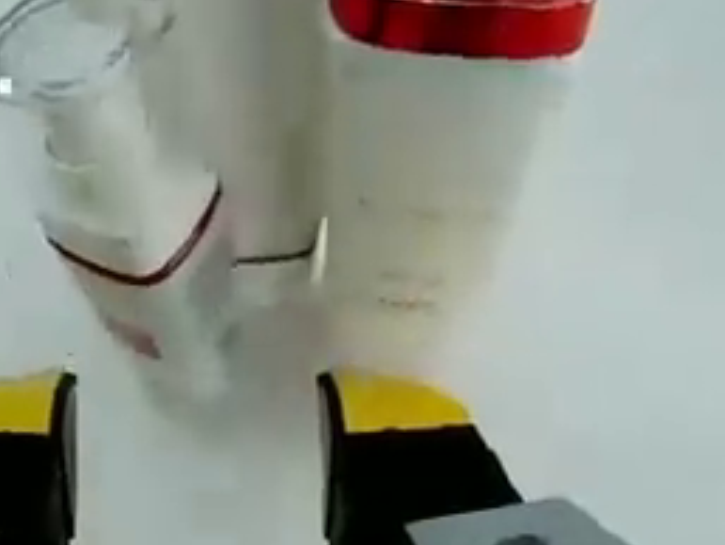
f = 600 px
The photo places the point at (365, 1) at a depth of 7.0 cm.
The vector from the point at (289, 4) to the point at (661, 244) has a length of 17.9 cm.
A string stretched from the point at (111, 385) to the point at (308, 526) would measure 7.3 cm.
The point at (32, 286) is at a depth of 18.4 cm.
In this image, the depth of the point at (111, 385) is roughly 17.0 cm.
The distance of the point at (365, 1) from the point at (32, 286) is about 16.6 cm.
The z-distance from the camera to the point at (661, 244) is 20.9 cm.
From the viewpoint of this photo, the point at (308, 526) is 15.6 cm away.
